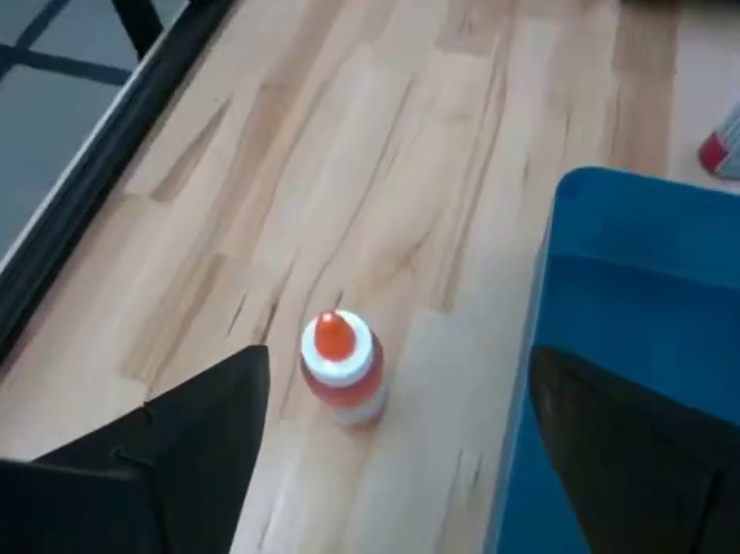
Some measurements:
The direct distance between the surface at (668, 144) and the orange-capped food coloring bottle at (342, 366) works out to 292 millimetres.
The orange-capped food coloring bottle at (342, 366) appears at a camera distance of 184 millimetres.
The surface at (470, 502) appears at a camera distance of 248 millimetres.
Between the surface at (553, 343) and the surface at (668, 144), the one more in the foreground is the surface at (553, 343).
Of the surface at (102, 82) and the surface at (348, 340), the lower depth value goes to the surface at (348, 340).
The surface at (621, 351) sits 279 millimetres from the camera.
